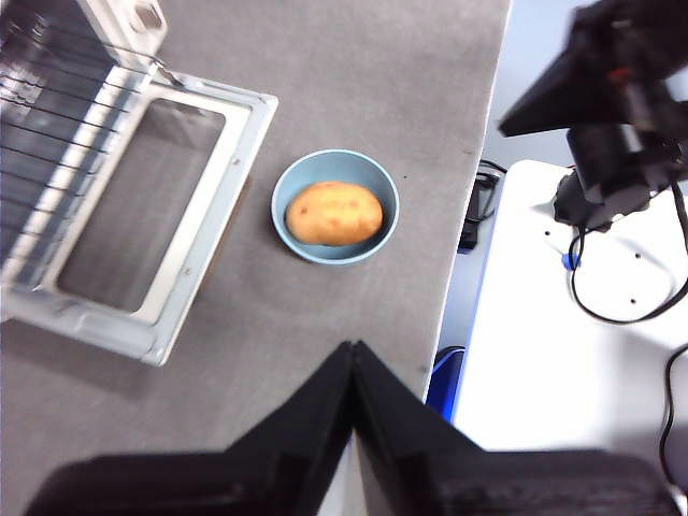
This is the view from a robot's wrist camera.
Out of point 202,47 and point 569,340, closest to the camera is point 569,340.
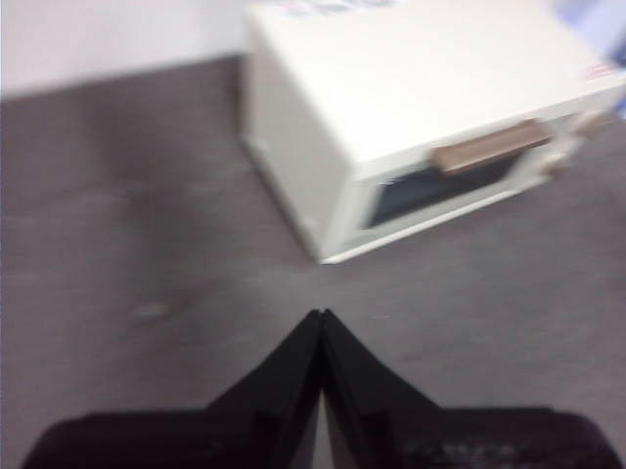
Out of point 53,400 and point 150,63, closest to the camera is point 53,400.
